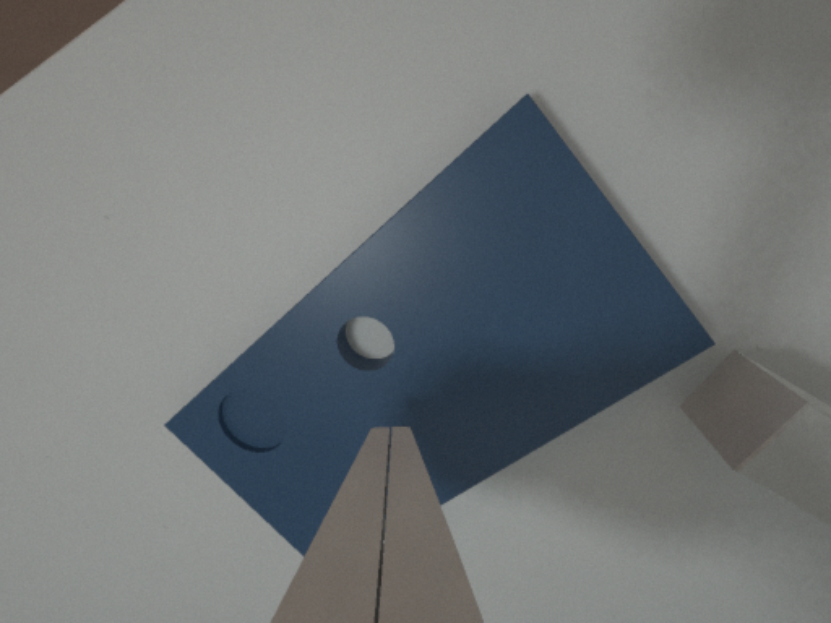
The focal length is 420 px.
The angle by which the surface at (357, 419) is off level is 0 deg.
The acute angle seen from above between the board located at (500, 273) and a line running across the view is 41 deg.
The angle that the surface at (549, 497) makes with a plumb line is 90 deg.
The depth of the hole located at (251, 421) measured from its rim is 0.3 cm.
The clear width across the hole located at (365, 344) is 2.3 cm.
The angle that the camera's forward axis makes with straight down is 20 deg.
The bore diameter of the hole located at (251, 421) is 3.2 cm.
